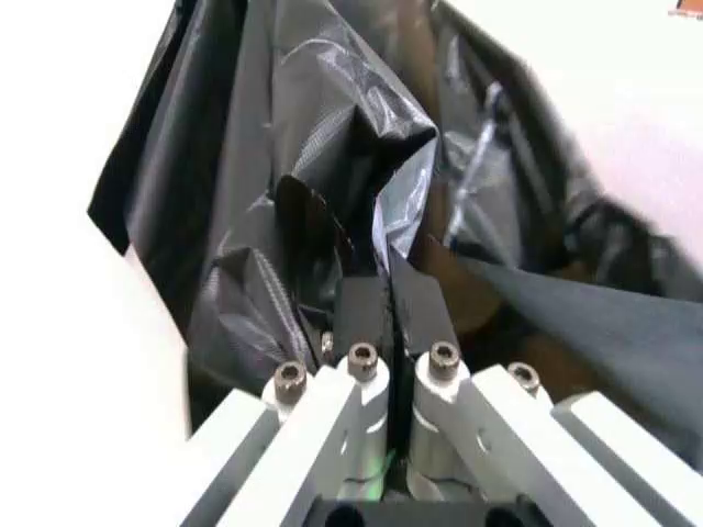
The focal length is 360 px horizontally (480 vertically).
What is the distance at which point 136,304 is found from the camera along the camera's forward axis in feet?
0.93

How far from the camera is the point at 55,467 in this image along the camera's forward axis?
0.28m

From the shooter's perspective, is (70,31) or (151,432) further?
(151,432)

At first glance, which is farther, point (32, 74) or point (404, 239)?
point (32, 74)

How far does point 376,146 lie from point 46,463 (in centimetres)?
32.5

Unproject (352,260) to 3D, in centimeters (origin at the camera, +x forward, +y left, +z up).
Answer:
(13.2, -0.1, 0.2)

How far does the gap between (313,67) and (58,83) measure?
0.17m

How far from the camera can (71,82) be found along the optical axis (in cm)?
21.0

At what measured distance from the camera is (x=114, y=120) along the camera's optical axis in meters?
0.23

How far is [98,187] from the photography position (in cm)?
21.7

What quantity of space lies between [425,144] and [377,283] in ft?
0.17

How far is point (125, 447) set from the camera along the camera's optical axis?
0.32m

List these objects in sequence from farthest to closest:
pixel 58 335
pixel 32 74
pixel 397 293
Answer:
pixel 58 335, pixel 32 74, pixel 397 293

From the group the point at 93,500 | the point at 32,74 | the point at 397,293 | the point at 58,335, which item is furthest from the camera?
the point at 93,500

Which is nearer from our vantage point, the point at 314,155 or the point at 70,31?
the point at 314,155

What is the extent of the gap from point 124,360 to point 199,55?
19.5 centimetres

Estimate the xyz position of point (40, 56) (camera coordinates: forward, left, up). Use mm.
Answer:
(197, 173, 89)

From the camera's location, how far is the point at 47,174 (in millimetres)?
216

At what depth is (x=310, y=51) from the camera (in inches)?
5.38

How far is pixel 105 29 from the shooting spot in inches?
8.34

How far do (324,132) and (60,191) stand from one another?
0.20m

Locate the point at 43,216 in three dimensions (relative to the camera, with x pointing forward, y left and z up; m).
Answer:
(0.222, 0.194, 0.025)

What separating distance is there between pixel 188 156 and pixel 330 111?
0.504 feet
